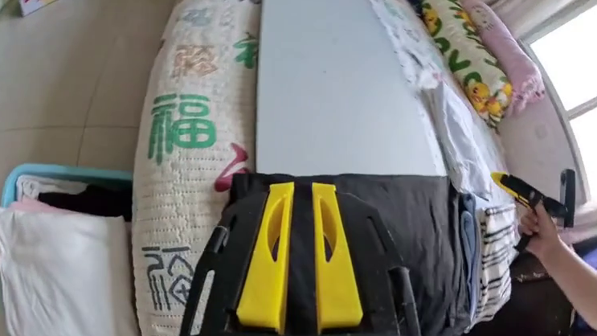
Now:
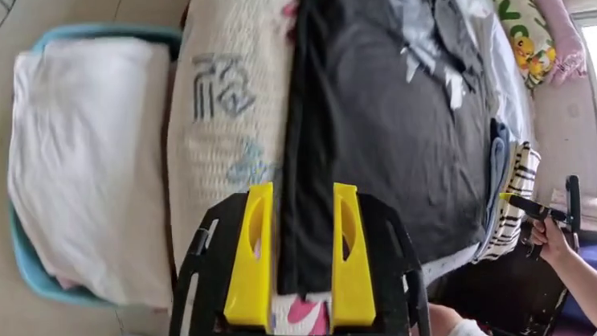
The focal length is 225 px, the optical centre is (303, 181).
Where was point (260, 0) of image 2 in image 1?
[193, 177]
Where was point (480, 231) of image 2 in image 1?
[464, 309]
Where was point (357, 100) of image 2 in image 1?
[300, 262]
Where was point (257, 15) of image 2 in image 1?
[192, 198]
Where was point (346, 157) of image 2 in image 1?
[297, 321]
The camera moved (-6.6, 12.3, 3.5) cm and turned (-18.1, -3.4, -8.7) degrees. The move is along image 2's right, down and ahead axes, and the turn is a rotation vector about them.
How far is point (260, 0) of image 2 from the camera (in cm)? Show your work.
In image 1: (193, 177)
Lens distortion: too large to triangulate
Depth by eye ≈ 23.7 cm
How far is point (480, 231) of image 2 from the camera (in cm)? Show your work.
In image 1: (464, 309)
Lens distortion: too large to triangulate
Depth by eye ≈ 50.4 cm
